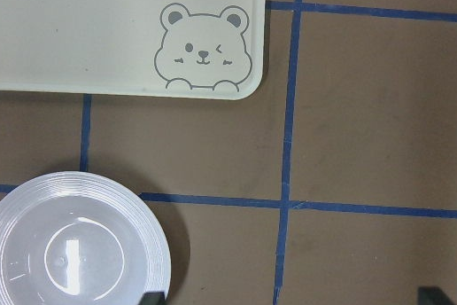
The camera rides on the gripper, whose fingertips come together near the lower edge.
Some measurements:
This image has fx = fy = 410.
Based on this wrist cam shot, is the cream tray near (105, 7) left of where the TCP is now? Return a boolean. True
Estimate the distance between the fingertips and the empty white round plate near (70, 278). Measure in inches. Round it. About 17 in.
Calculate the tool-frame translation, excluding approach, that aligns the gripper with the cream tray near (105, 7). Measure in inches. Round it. 8 in to the left, then 7 in up.
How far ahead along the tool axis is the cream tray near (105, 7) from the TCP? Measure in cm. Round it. About 35 cm.
